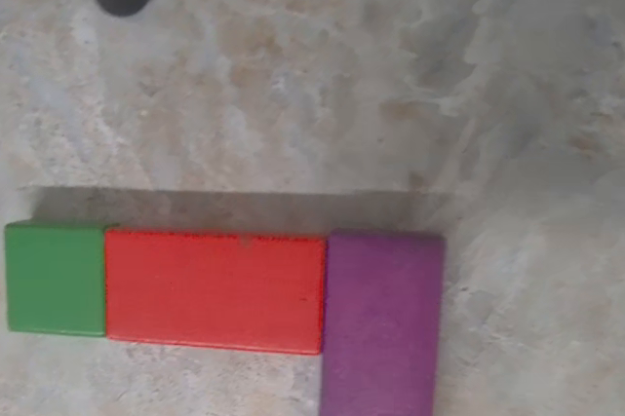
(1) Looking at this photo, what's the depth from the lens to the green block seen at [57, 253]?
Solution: 187mm
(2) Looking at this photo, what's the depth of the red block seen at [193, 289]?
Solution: 180mm
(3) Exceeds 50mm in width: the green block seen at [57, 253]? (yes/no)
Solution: No
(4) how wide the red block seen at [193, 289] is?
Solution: 29mm
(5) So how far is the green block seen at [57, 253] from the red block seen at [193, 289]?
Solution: 41mm
